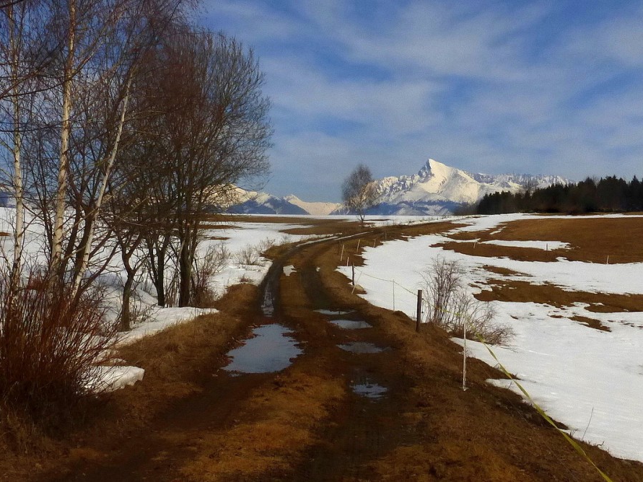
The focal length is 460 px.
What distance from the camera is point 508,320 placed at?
23.5 meters

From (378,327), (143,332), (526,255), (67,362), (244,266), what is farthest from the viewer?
(526,255)

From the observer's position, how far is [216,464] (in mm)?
4945

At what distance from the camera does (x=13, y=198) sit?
21.3 ft

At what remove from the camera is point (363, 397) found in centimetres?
823

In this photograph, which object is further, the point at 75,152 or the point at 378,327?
the point at 378,327

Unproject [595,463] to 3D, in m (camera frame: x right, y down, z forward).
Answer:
(3.64, 2.96, 6.17)

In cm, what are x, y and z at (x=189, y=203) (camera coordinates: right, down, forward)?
(-440, -126, 1514)

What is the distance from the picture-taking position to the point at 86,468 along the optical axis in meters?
4.69

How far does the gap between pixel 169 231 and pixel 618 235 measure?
5791 centimetres

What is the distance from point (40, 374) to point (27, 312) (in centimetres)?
70

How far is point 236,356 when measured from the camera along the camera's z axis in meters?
10.7

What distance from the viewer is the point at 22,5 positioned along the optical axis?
5670 millimetres

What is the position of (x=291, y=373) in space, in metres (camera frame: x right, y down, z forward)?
(-0.60, 2.68, 9.27)

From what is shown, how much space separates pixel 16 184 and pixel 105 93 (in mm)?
2141

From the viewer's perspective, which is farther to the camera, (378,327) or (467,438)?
(378,327)

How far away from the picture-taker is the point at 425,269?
3845 cm

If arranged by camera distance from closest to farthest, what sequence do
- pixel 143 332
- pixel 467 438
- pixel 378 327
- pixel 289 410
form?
pixel 467 438 → pixel 289 410 → pixel 143 332 → pixel 378 327

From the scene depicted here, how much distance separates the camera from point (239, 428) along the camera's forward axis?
6161 millimetres

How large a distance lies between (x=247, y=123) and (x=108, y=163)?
9.26 meters

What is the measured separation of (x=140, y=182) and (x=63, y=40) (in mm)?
5750

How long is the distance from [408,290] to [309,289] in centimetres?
729

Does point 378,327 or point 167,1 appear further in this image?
point 378,327
